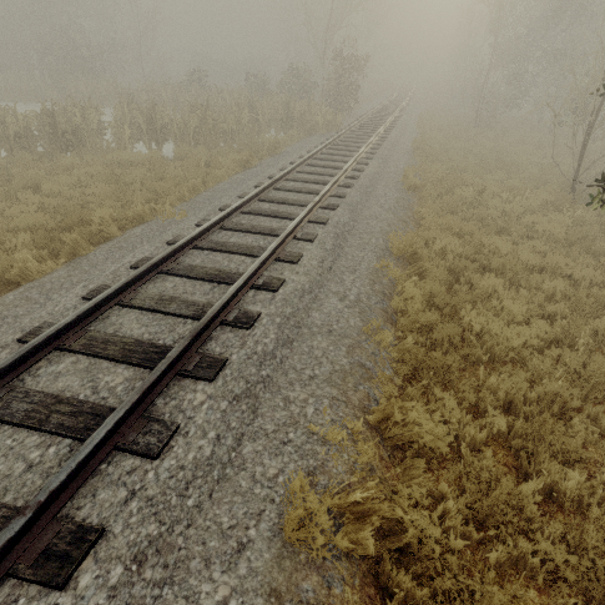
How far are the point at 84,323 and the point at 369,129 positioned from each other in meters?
19.3

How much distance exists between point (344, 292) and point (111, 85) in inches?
1087

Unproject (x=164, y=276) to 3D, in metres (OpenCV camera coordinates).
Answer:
(-2.17, -0.42, 6.56)

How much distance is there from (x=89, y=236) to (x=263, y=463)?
7197 millimetres

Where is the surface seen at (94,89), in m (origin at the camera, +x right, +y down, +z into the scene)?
(-13.14, -13.61, 26.85)

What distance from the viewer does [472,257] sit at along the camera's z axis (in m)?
8.39

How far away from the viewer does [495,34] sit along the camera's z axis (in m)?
22.8

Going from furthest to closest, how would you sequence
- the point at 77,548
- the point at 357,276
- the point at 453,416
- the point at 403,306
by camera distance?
the point at 357,276
the point at 403,306
the point at 453,416
the point at 77,548

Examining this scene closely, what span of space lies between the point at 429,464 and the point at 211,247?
17.0ft

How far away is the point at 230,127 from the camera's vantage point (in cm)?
1790

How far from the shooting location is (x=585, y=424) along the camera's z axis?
15.1 feet

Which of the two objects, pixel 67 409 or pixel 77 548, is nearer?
pixel 77 548

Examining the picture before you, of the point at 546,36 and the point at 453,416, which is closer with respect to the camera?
the point at 453,416

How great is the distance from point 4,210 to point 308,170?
7.90m

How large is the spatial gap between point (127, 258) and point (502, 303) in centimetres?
637

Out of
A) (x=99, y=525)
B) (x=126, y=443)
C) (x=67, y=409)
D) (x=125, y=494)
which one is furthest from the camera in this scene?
(x=67, y=409)

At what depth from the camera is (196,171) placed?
1252 centimetres

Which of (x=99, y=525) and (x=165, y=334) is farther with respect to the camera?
(x=165, y=334)

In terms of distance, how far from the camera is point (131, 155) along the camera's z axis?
14.6 metres

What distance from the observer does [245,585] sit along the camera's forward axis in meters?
2.88

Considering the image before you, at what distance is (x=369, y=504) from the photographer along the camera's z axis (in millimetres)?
3267

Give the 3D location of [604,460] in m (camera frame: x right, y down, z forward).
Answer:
(3.29, 1.72, 4.06)

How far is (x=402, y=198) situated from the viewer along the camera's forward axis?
11331 mm
